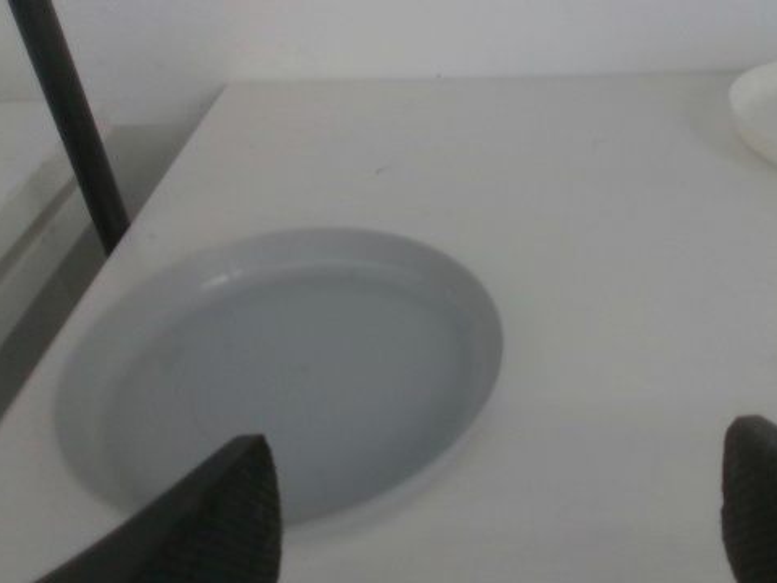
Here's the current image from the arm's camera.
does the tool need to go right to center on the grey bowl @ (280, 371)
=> nope
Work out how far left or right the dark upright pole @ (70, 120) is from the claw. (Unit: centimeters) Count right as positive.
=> -22.1
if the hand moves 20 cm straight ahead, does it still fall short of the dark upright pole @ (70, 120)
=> yep
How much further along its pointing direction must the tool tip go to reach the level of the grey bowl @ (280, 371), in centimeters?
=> 19.6
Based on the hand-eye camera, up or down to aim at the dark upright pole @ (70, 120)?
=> up
